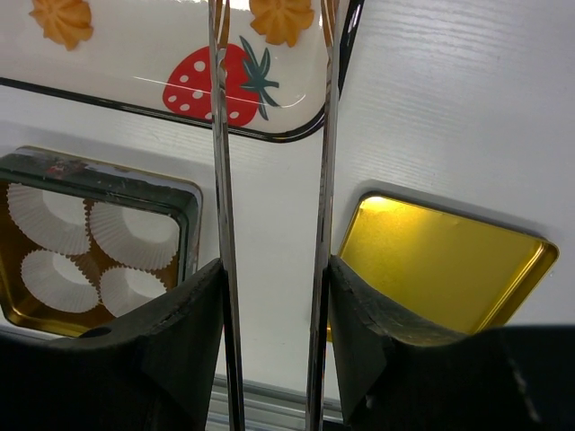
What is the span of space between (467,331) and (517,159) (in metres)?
0.186

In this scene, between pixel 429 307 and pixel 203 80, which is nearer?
pixel 203 80

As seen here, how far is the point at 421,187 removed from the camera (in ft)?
0.945

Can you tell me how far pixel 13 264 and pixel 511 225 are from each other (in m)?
0.446

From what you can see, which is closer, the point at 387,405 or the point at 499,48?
the point at 387,405

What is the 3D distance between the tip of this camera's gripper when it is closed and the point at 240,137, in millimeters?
161

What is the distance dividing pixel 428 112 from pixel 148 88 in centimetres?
20.9

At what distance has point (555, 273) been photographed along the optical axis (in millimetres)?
315

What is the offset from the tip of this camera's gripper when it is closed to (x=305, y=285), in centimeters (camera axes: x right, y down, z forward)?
(2.1, 4.7, 20.3)

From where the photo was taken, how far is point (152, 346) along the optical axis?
6.8 centimetres

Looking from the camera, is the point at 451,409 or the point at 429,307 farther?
the point at 429,307

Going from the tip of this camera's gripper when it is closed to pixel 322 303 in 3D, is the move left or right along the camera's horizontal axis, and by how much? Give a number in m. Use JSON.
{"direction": "right", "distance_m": 0.019}

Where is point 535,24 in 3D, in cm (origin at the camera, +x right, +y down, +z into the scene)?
(15.8, -12.4, 22.5)

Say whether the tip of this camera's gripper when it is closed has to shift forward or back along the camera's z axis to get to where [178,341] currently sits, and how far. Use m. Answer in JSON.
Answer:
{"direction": "back", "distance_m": 0.066}

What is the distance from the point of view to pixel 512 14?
0.224 m

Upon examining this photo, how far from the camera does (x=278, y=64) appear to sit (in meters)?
0.250

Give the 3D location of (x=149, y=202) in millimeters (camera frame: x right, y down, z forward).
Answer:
(-105, -12, 267)

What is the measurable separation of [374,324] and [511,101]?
24.5cm

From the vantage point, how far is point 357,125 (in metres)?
0.268

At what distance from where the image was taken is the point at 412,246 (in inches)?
12.41

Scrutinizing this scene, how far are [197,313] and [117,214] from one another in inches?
9.72

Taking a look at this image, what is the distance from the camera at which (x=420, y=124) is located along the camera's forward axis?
26.3 cm

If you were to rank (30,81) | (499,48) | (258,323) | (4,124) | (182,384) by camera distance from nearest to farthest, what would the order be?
1. (182,384)
2. (499,48)
3. (30,81)
4. (4,124)
5. (258,323)

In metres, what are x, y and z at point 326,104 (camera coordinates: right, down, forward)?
(0.027, -0.081, 0.252)

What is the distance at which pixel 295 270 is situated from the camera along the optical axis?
345 millimetres

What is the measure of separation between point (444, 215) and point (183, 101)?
228 millimetres

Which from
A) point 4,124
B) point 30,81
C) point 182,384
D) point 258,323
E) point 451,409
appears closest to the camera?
point 451,409
